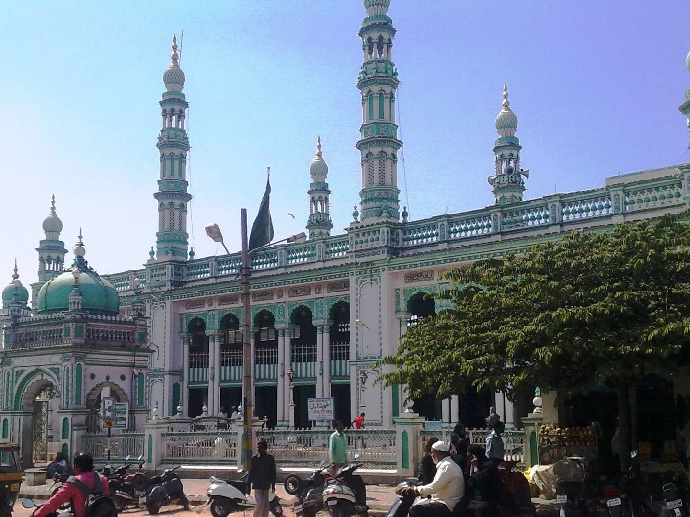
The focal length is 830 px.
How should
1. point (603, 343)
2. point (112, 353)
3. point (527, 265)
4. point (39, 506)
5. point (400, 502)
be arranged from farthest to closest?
point (112, 353)
point (527, 265)
point (603, 343)
point (400, 502)
point (39, 506)

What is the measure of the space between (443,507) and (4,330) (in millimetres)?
19703

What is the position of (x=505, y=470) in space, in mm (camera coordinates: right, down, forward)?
(1967, 2602, 10200)

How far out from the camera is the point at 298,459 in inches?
774

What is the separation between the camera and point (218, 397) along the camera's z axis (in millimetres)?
32163

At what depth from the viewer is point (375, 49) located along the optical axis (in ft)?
96.6

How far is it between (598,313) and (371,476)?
25.9ft

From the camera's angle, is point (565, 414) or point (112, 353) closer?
point (565, 414)

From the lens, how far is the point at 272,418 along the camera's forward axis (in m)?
34.1

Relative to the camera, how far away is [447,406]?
84.6 feet

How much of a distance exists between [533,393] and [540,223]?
196 inches

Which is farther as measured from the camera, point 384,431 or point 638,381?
point 384,431

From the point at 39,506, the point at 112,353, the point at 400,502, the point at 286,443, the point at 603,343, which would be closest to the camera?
the point at 39,506

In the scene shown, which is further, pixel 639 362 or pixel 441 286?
pixel 441 286

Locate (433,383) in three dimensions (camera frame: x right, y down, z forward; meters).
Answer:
(1.45, 2.04, 13.61)

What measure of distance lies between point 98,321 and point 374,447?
958 cm

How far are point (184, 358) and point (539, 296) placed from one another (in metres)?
23.1

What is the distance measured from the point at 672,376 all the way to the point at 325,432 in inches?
342

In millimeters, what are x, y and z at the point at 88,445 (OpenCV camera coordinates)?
(-7001, 5105, 22698)

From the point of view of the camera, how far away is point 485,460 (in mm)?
10201

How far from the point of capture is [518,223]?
79.3ft

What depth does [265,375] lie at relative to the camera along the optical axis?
1248 inches

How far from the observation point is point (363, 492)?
12.8m
